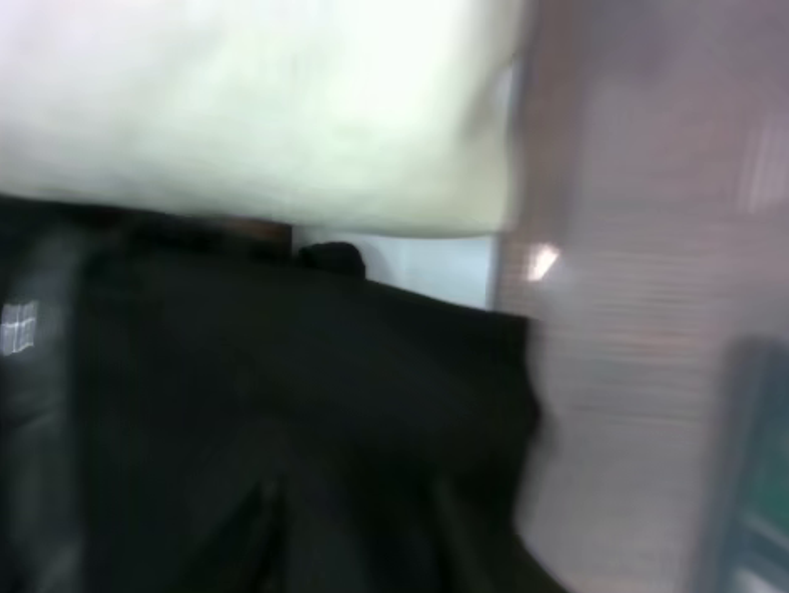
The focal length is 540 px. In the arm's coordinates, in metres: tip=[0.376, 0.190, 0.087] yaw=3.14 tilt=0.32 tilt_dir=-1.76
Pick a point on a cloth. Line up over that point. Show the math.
Cloth: at (306, 408)
Going straight down, the gripper lands at: (366, 439)
Error right in the image ≈ -0.014 m
Error up in the image ≈ 0.007 m
Image right, in the arm's axes = (cos(yaw), sin(yaw)) = (cos(3.14), sin(3.14)) = (-1.000, 0.002)
Image up, in the arm's axes = (-sin(yaw), cos(yaw)) = (-0.002, -1.000)
Move = error right × image right + error up × image up = -0.014 × (-1.000, 0.002) + 0.007 × (-0.002, -1.000) = (0.014, -0.007) m
New position = tip + move = (0.376, 0.190) + (0.014, -0.007) = (0.390, 0.183) m
Distance to move = √(0.014² + (-0.007)²) = 0.016 m
Lined up before the move (within 0.02 m)? 0.016 < 0.02, so yes
